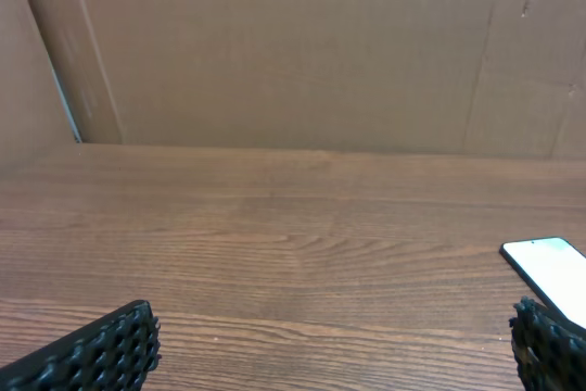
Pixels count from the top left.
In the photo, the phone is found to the right of the gripper.
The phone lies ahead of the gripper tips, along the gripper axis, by 19cm.
